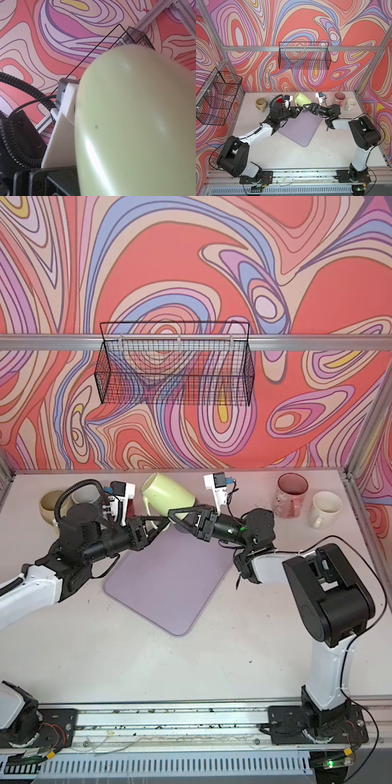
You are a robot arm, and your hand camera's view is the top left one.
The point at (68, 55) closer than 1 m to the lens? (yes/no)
Yes.
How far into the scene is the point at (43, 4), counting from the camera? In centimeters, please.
69.5 cm.
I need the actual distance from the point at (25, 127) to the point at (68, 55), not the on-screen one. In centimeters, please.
50.2 cm.
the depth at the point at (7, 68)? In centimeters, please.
71.2 cm.
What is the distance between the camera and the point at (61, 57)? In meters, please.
0.701 m.
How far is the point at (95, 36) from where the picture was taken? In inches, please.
27.3 in.
